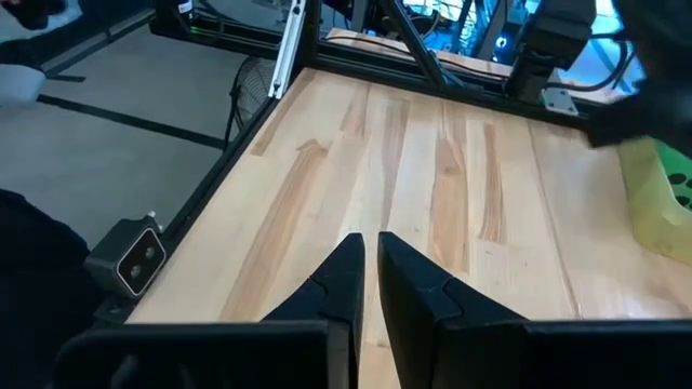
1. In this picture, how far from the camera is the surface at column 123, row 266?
Around 257 millimetres.
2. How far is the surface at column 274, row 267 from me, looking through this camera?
The depth is 324 millimetres.
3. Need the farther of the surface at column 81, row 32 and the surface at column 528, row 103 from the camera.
The surface at column 81, row 32 is more distant.
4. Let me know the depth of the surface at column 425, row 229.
Estimated at 377 millimetres.
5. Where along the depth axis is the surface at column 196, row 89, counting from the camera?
Maybe 2022 millimetres.
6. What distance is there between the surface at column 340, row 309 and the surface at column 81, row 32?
2803 millimetres
